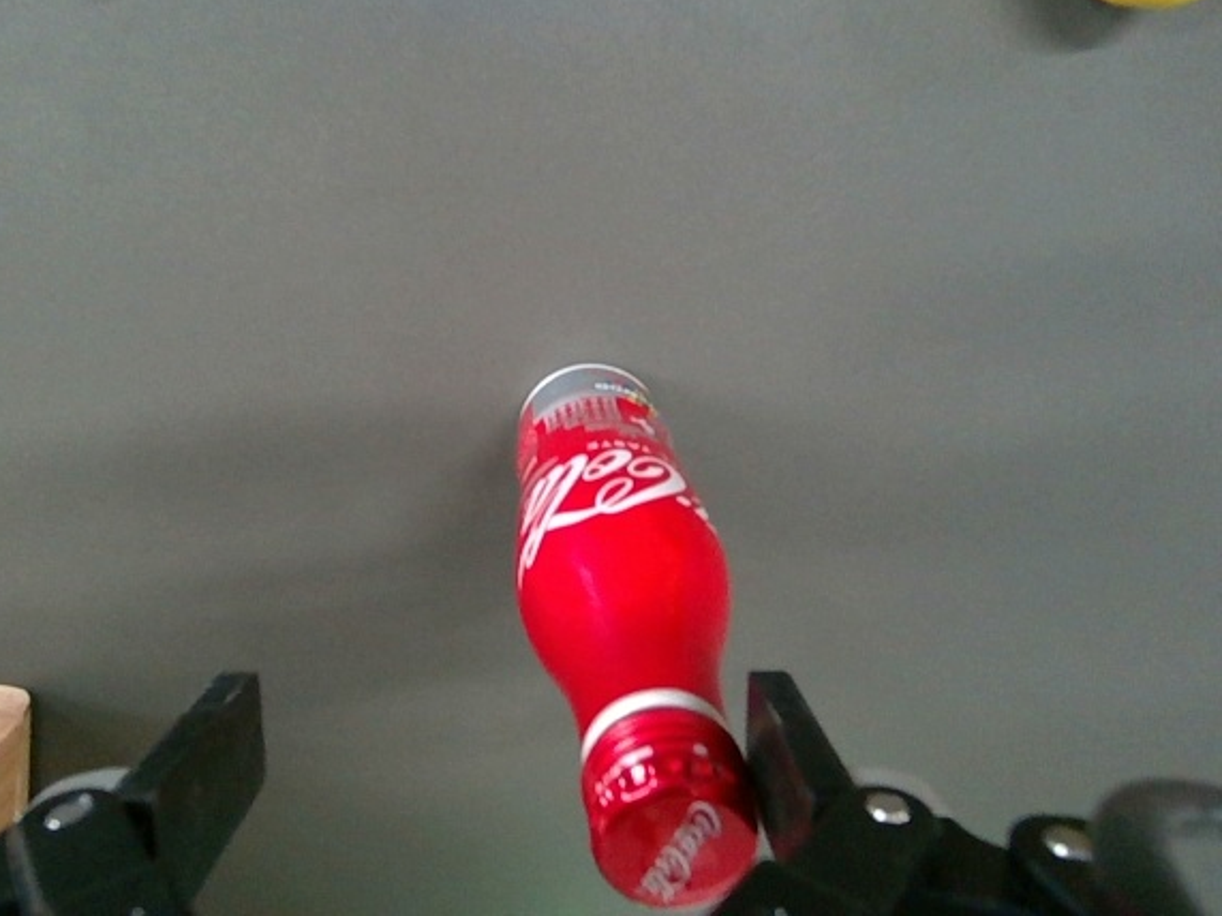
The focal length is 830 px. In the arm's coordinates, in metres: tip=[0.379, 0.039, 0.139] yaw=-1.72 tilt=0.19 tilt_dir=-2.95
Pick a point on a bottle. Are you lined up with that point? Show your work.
Bottle: pixel (625, 604)
Where the gripper would land: (494, 424)
Error right in the picture ≈ 0.025 m
Error up in the picture ≈ 0.013 m (measured parallel to the ground, though from here the point appears below the landing spot)
Picture right, in the arm's axes = (cos(yaw), sin(yaw)) = (cos(-1.72), sin(-1.72)) = (-0.149, -0.989)
Picture up, in the arm's axes = (-sin(yaw), cos(yaw)) = (0.989, -0.149)
Move = error right * picture right + error up * picture up = 0.025 * (-0.149, -0.989) + 0.013 * (0.989, -0.149) = (0.009, -0.027) m
Goal = tip + move = (0.379, 0.039) + (0.009, -0.027) = (0.388, 0.012) m
Length of the move = sqrt(0.009^2 + (-0.027)^2) = 0.028 m
Lined up (within 0.02 m)? 0.028 >= 0.02, so no
